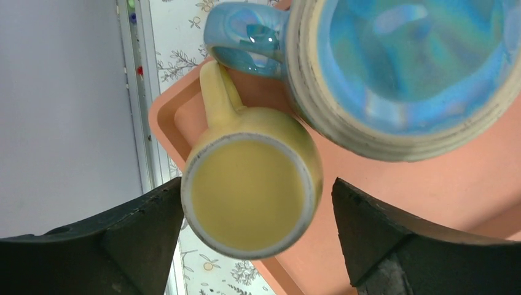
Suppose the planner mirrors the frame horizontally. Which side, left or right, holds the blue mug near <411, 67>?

left

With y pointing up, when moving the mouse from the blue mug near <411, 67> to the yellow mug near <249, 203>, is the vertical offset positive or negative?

negative

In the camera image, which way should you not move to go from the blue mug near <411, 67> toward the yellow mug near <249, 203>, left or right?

right

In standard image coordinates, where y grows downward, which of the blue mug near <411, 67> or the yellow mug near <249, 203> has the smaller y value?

the blue mug

